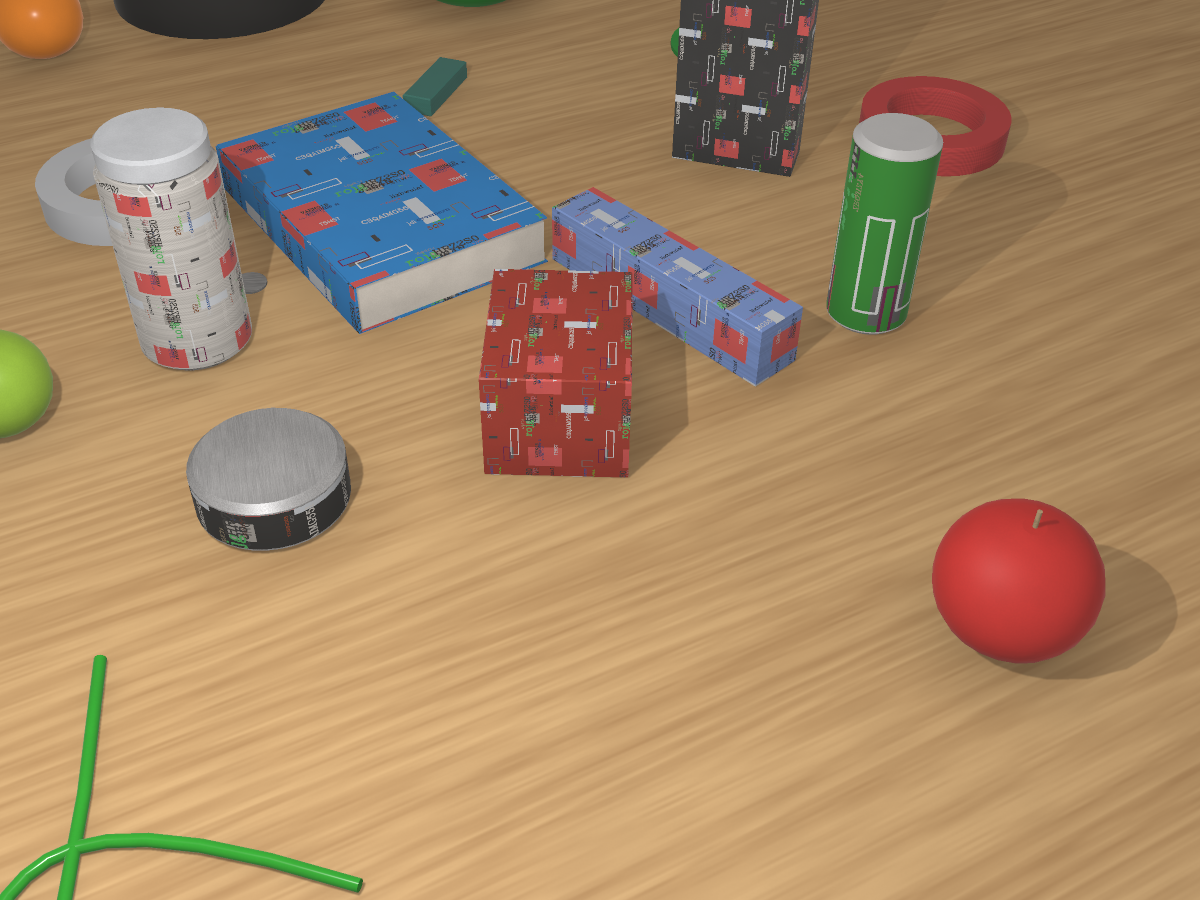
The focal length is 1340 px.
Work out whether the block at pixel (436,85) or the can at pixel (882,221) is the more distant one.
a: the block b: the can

a: the block

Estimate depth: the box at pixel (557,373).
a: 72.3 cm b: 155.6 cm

a: 72.3 cm

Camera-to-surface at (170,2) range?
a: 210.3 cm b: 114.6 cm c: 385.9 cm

b: 114.6 cm

